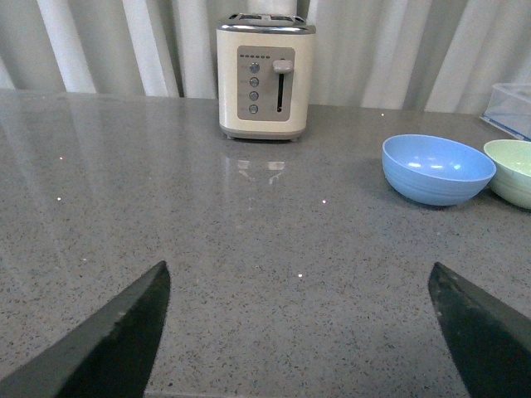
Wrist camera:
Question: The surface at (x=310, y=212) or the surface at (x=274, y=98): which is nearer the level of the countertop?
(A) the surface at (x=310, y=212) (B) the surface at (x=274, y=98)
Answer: (A) the surface at (x=310, y=212)

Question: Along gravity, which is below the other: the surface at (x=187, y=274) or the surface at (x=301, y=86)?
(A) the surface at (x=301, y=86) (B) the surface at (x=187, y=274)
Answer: (B) the surface at (x=187, y=274)

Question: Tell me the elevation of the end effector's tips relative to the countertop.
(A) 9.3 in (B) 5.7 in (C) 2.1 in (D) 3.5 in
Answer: (B) 5.7 in

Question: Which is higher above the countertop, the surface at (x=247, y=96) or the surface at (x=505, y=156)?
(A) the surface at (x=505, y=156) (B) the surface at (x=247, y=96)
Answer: (B) the surface at (x=247, y=96)

